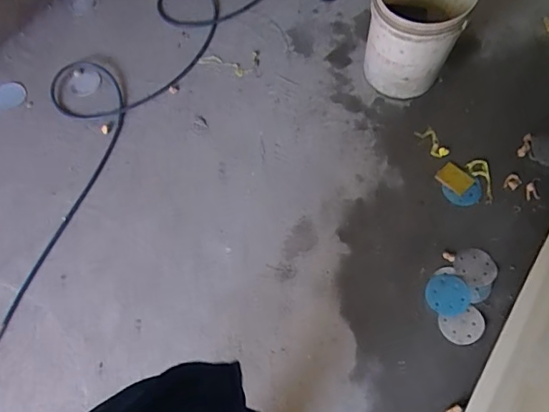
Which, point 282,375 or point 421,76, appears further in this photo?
point 421,76

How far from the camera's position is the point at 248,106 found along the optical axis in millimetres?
1572

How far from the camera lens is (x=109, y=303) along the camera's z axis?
1311 mm

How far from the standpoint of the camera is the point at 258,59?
1.637m

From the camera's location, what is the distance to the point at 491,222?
148.4cm

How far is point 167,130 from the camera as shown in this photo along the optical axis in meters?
1.495

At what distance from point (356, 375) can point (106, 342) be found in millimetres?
687

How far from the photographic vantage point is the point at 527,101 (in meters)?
1.670

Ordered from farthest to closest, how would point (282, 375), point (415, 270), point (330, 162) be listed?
point (330, 162) → point (415, 270) → point (282, 375)

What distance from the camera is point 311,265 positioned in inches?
54.35

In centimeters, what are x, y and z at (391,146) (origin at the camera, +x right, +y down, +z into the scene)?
(38.6, -19.6, 157.8)

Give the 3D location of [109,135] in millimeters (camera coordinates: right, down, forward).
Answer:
(-520, -223, 1464)

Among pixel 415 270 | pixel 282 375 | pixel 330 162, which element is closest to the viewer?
pixel 282 375

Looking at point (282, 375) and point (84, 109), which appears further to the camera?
point (84, 109)

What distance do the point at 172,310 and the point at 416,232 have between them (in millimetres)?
763

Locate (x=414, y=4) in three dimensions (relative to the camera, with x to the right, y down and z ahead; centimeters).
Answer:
(48.3, -69.9, 165.9)

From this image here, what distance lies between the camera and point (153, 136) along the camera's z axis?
1.482m

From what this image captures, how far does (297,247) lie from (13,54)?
1046 millimetres

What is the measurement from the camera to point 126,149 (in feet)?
4.795

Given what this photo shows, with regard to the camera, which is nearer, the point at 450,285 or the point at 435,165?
the point at 450,285

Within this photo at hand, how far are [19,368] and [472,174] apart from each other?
57.68 inches

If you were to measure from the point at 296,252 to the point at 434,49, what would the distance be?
739mm

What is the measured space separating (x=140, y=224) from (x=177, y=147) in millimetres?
278
